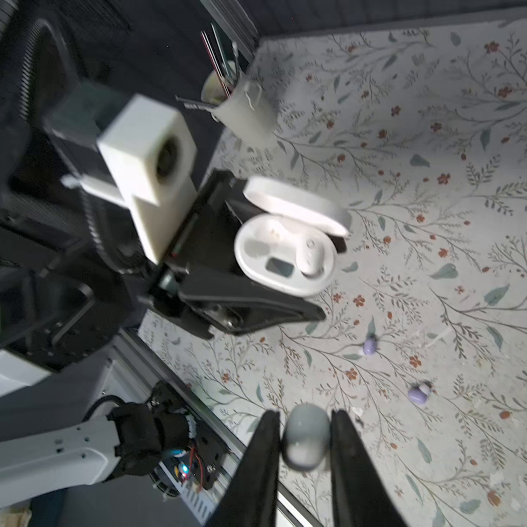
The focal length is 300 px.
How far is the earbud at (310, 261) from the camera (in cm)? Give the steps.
True size: about 2.1 cm
Edge pixels: (310, 236), (310, 277)
Apparent size = 277 - 236 = 41 px
Depth = focal length * true size / apparent size = 300 * 2.1 / 41 = 15.4 cm
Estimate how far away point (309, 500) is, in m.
0.401
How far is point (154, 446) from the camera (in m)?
0.439
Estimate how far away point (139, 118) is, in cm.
12.0
